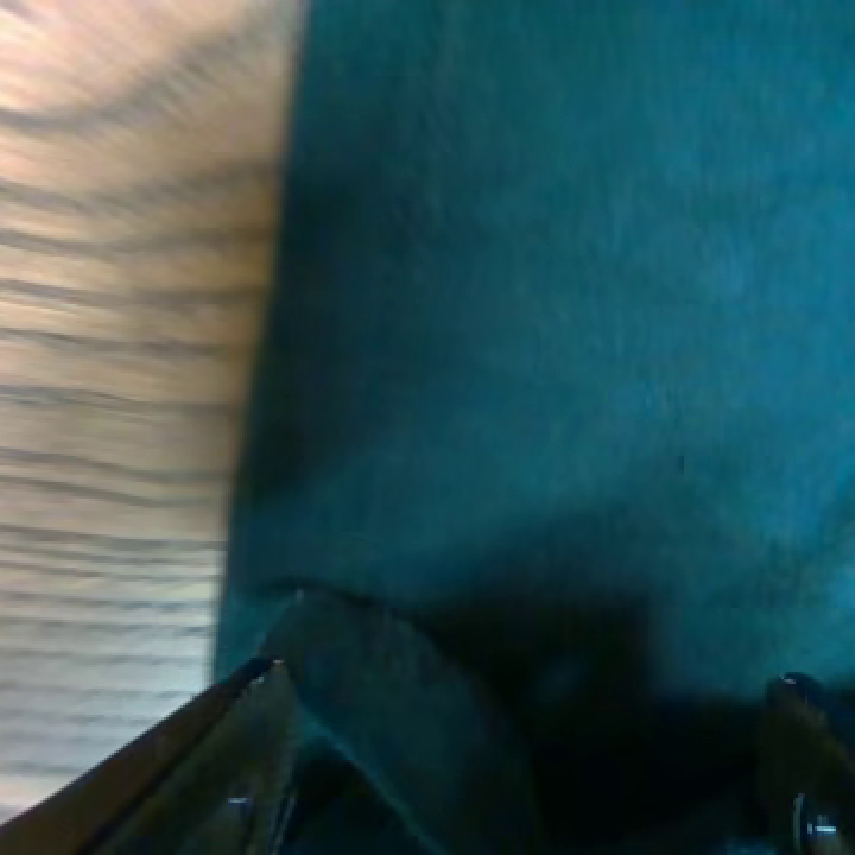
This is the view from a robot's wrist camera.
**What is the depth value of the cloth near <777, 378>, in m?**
0.119 meters from the camera.

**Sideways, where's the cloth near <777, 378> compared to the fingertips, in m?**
It's 0.038 meters to the right.

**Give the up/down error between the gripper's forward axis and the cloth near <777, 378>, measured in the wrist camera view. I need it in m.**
Target offset 0.027 meters up.

